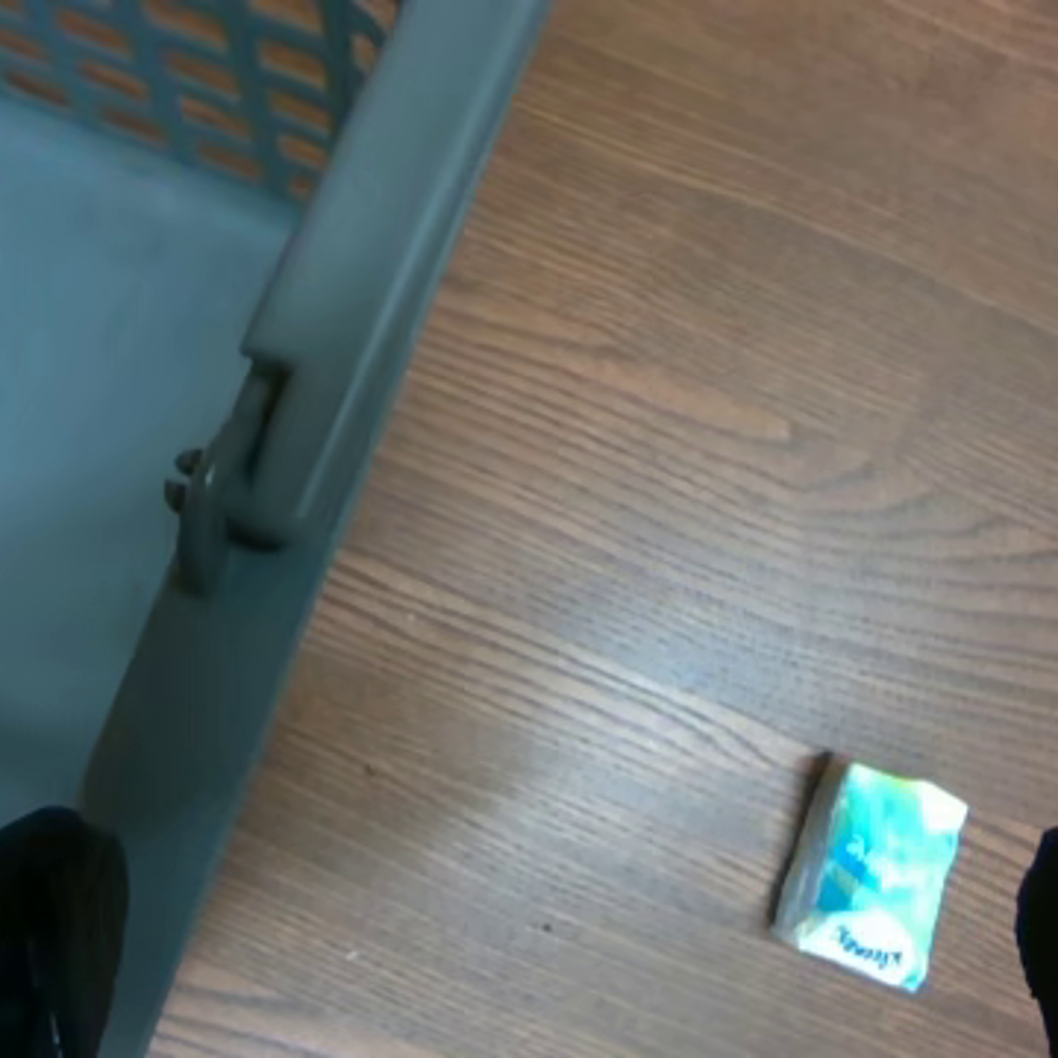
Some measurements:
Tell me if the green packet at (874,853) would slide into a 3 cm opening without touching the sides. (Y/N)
N.

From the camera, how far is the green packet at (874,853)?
~35.2 cm.

